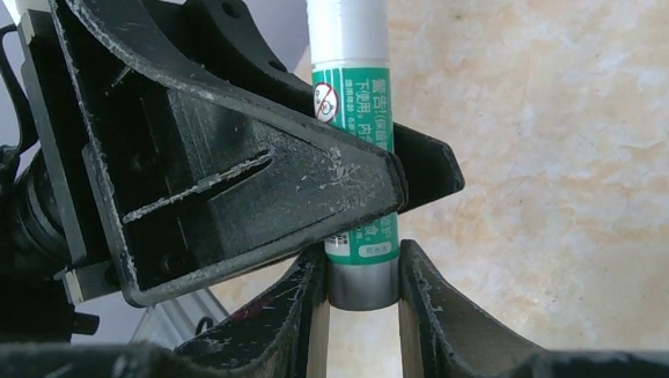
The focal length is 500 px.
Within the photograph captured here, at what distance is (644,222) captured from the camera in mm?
295

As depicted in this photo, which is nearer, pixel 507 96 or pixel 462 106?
pixel 507 96

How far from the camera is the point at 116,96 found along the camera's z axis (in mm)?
149

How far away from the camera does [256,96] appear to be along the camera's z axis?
5.03 inches

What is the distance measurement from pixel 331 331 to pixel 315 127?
1.233ft

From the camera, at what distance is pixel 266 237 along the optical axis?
12.7cm

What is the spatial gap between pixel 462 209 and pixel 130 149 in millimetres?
302

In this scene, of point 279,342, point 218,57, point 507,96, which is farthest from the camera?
point 507,96

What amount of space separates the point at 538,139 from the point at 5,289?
0.340m

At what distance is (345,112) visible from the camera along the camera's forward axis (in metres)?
0.118

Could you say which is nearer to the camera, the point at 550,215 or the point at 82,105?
the point at 82,105

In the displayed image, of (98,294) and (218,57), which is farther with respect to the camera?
(218,57)

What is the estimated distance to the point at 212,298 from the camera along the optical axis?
0.624 metres

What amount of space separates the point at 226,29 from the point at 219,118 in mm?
59

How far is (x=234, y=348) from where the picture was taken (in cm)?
7.5

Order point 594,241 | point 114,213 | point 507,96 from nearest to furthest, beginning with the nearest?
point 114,213 < point 594,241 < point 507,96

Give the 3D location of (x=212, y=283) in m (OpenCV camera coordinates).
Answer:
(-0.031, 0.025, 0.133)

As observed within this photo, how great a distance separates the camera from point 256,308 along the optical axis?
0.313 feet

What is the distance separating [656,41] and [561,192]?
0.125 metres

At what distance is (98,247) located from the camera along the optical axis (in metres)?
0.150

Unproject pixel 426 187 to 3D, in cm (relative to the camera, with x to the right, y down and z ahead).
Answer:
(2.4, 0.0, 12.8)

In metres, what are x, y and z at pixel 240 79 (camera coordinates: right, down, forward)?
(-0.031, -0.037, 0.169)

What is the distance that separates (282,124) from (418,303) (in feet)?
0.168
